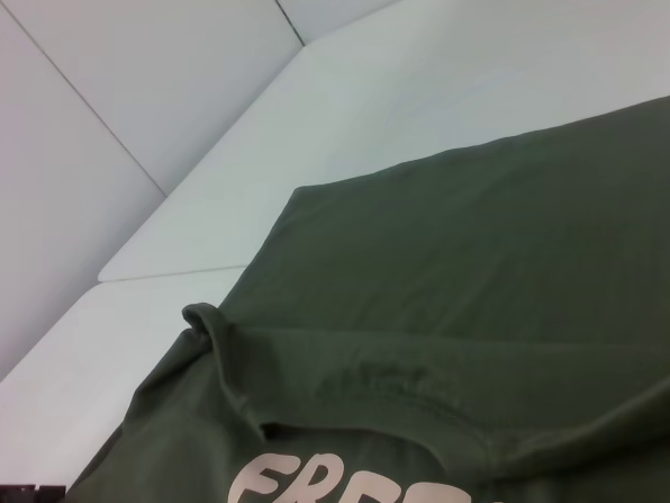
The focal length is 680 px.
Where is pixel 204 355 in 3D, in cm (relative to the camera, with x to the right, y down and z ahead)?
(-10.9, 8.6, 56.8)

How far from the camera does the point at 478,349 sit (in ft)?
1.286

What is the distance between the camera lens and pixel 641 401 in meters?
0.300

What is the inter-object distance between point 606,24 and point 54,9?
0.698m

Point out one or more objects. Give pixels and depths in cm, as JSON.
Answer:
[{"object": "shirt", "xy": [477, 323], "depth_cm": 40.9}]

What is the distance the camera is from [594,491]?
0.942 feet

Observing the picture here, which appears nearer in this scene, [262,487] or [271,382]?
[262,487]

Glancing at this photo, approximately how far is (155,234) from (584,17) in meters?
0.572

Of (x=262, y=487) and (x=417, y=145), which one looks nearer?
(x=262, y=487)

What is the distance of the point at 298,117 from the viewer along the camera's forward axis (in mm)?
939

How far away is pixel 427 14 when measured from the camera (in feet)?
3.147

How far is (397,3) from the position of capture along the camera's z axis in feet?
3.540

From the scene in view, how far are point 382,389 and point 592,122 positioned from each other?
26.1cm

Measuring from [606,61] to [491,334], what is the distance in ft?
0.985

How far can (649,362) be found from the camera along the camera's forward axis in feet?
1.052

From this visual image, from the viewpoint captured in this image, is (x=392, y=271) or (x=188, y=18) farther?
(x=188, y=18)

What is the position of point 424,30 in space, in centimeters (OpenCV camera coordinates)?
(11.9, -29.3, 91.3)

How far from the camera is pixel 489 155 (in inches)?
21.90
